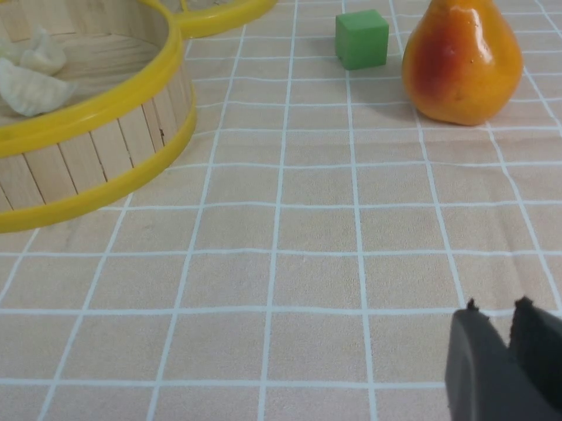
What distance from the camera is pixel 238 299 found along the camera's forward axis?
10.89 inches

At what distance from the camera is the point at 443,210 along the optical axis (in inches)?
12.54

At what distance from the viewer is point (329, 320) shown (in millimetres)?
263

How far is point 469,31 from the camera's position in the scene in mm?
341

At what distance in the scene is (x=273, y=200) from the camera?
333 millimetres

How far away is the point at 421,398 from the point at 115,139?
22.3cm

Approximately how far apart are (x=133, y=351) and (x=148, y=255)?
6.3 centimetres

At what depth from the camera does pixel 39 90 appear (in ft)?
1.183

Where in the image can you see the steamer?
(77, 145)

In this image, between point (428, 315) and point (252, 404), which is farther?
point (428, 315)

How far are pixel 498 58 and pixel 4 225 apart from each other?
0.326 metres

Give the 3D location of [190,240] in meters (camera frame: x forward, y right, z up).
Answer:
(0.311, -0.053, -0.018)

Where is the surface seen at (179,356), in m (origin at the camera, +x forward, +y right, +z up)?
(0.254, -0.049, -0.070)

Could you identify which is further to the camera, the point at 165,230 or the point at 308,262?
the point at 165,230

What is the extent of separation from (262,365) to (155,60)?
0.201 metres

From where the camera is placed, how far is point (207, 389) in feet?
0.786

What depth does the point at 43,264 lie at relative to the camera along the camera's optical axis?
11.98 inches
